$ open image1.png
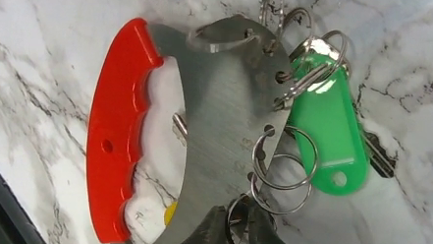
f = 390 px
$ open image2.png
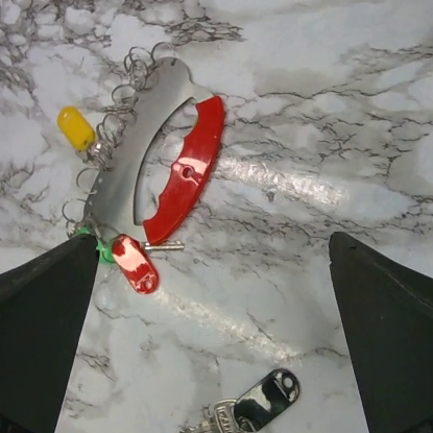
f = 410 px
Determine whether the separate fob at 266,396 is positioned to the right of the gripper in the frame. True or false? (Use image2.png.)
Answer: true
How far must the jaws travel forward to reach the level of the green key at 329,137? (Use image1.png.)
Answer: Something like 0.9 cm.
